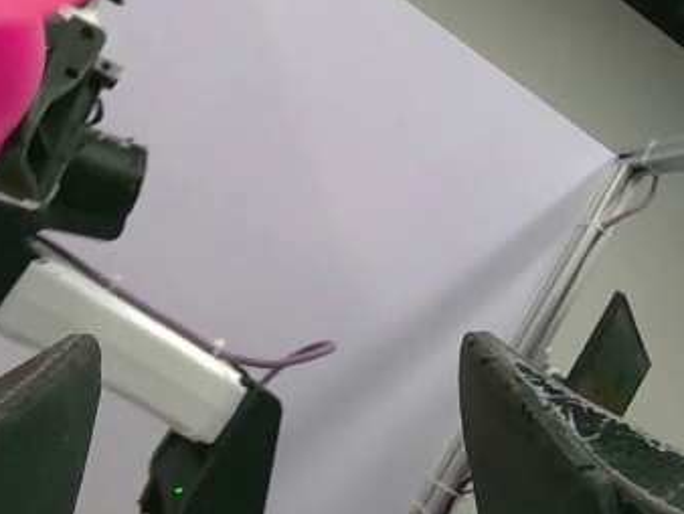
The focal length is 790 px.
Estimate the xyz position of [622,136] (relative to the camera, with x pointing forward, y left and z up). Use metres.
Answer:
(2.439, -0.867, 0.375)

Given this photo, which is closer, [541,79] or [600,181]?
[600,181]

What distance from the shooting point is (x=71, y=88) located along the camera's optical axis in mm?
410

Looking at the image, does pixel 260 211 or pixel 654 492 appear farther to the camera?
pixel 260 211

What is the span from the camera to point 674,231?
2.484 meters

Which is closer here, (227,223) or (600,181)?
(227,223)

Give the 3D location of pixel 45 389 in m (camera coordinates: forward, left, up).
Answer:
(0.116, 0.044, -0.019)

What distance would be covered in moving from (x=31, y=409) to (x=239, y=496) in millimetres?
467

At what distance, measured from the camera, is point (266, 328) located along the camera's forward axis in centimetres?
90.1

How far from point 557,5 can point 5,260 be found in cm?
225.3

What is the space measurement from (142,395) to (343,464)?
448mm

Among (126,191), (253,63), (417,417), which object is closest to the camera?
(126,191)

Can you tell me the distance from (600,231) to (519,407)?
2.926 ft

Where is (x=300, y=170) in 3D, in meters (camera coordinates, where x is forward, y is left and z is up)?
(0.897, 0.048, 0.099)

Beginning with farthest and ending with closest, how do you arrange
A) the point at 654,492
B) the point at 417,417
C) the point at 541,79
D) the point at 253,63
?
the point at 541,79
the point at 417,417
the point at 253,63
the point at 654,492

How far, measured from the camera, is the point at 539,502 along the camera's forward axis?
100 millimetres

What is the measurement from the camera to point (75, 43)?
40.3cm

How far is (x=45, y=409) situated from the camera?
0.116m

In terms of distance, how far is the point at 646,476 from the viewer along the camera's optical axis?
0.270 ft

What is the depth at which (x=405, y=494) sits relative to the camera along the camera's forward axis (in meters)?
0.943

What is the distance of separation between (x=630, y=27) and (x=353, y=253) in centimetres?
191.8

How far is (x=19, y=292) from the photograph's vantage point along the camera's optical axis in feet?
1.550

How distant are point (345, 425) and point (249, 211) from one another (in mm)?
271
